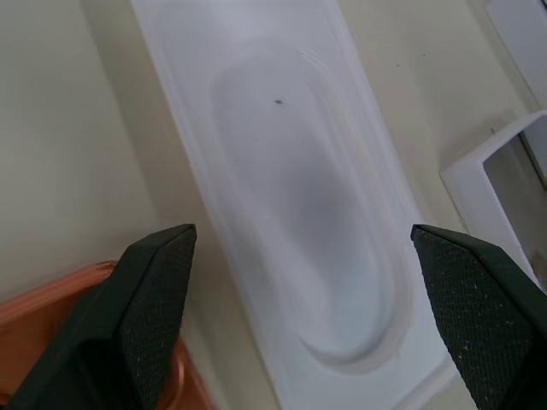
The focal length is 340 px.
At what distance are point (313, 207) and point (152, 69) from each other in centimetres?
7.3

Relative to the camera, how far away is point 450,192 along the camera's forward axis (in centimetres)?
16.4

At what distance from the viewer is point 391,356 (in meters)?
0.120

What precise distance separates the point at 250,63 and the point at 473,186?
4.61 inches

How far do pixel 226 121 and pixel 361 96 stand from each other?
0.198ft

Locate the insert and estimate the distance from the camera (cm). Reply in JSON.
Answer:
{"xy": [291, 196], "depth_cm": 12.1}

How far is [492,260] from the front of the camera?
2.78 inches

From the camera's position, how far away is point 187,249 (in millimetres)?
92

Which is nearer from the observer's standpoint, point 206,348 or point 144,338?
point 144,338

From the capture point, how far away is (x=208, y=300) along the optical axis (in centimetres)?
10.0

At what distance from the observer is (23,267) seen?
0.270ft

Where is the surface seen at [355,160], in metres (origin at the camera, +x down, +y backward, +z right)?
(-0.019, -0.136, 0.033)

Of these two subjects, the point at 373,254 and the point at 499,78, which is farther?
the point at 499,78

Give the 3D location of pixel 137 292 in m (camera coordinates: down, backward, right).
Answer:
(0.016, -0.062, -0.025)

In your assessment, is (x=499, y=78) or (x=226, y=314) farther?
(x=499, y=78)

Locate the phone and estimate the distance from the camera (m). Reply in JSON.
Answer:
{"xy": [44, 298], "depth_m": 0.080}

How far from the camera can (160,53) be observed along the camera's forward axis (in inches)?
4.41

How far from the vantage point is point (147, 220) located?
100mm

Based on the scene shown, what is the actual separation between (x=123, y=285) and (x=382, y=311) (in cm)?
9.7
